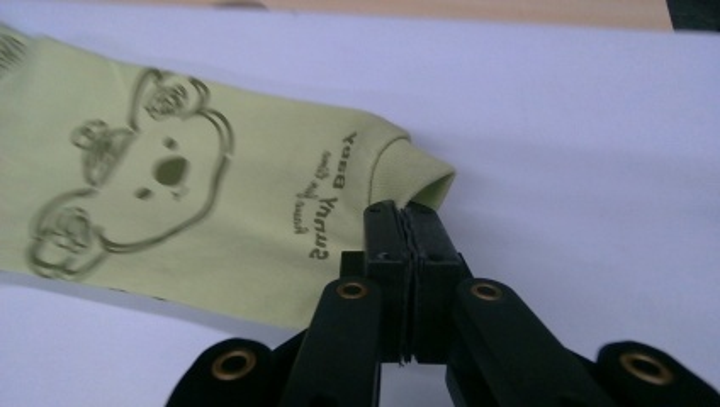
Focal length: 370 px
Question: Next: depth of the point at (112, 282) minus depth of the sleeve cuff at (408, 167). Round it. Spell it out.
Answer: Three centimetres.

